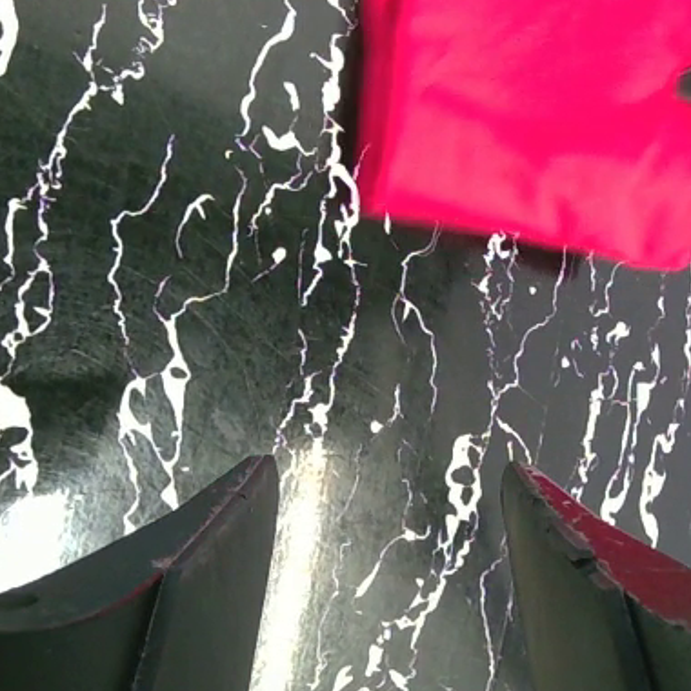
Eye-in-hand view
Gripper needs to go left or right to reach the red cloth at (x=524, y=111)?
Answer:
right
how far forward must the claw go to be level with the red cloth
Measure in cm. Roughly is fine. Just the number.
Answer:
23
